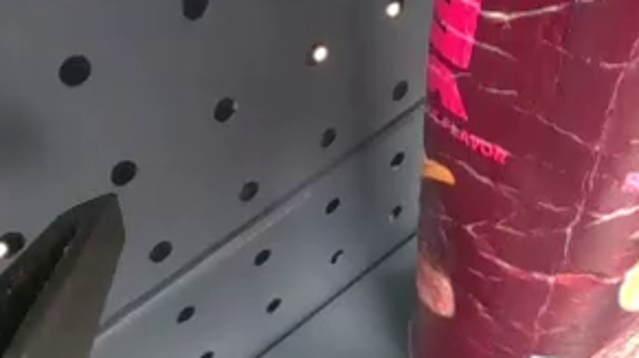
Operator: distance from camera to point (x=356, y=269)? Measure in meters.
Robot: 0.225 meters or so.
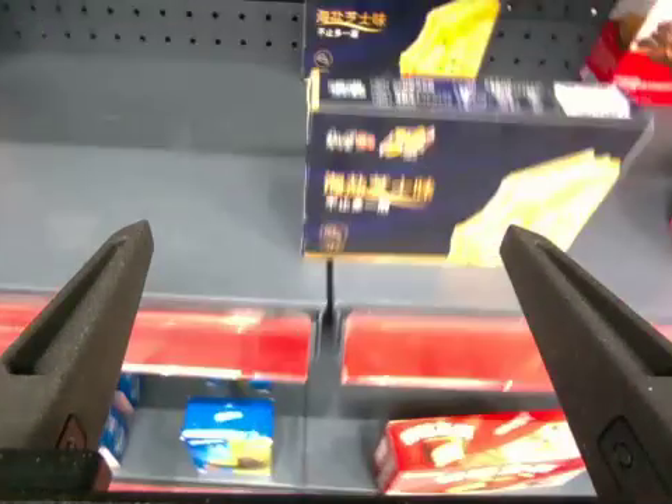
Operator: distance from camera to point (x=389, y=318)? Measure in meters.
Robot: 0.270 meters or so.
